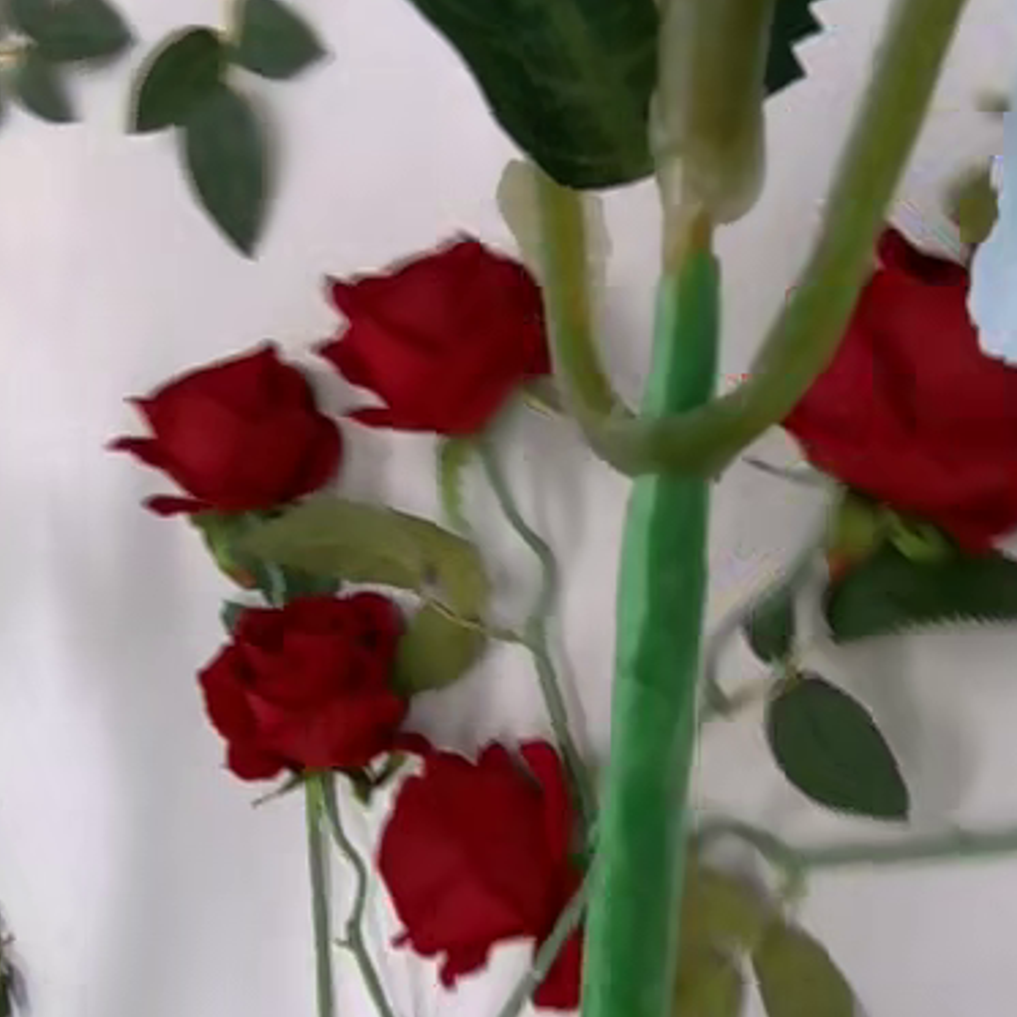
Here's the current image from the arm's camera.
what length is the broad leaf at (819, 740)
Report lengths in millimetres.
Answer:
53 mm
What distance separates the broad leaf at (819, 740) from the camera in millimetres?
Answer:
306 mm
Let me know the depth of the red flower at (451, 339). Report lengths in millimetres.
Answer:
346 mm
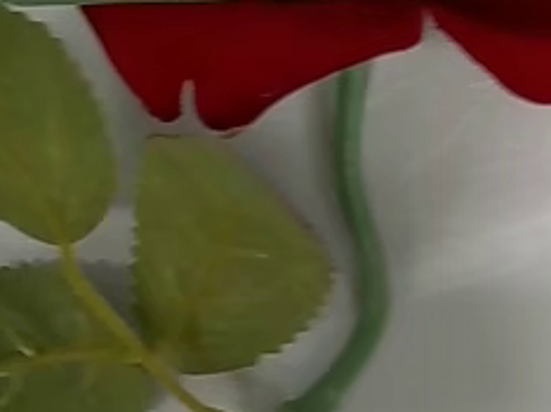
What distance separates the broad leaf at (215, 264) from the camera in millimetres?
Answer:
144 mm
